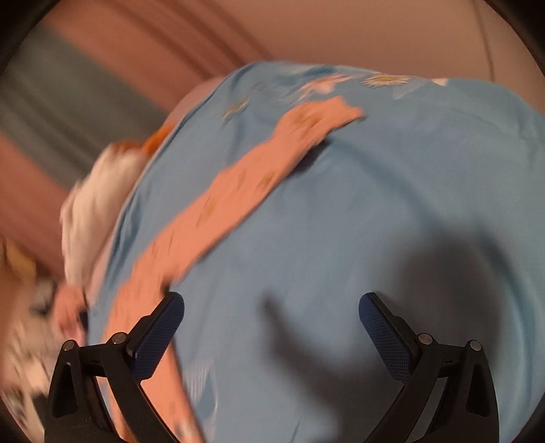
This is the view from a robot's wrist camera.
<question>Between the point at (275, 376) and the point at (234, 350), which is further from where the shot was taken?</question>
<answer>the point at (234, 350)</answer>
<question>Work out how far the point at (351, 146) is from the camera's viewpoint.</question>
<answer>12.6 cm</answer>
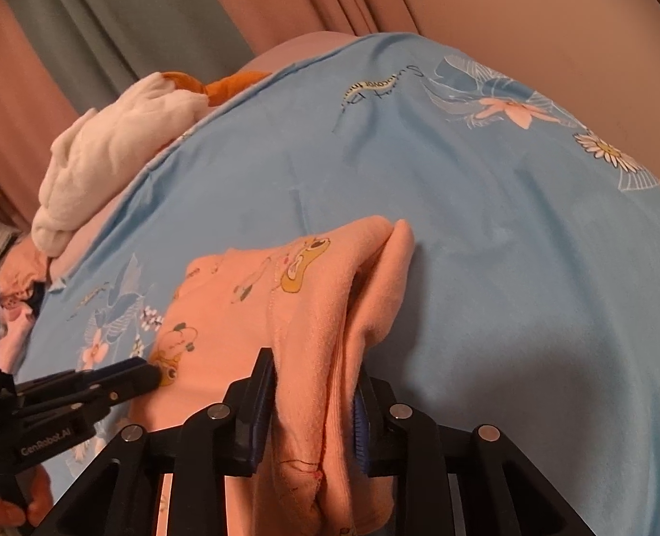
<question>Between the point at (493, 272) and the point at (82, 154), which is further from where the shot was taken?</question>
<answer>the point at (82, 154)</answer>
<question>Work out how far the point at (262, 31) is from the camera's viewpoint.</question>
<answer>86.2 cm</answer>
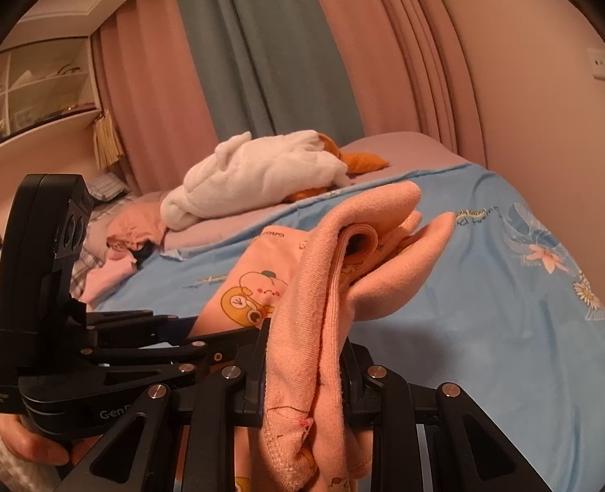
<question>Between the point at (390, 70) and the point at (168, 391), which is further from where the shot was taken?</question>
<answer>the point at (390, 70)</answer>
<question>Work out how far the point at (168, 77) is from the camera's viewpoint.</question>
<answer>112.5 cm</answer>
